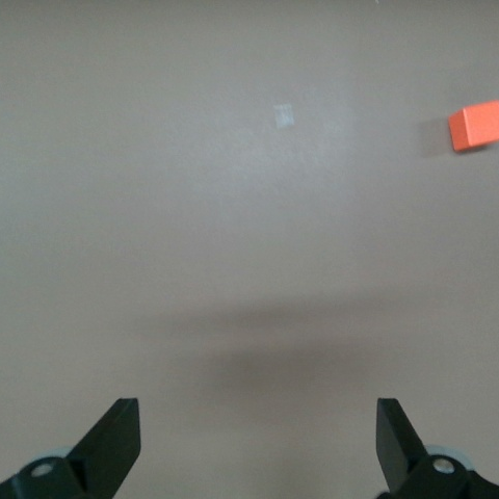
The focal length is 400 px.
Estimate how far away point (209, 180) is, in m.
0.565
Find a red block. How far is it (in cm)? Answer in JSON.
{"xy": [476, 125], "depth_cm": 52.5}
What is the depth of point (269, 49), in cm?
55.0
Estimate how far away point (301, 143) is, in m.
0.562
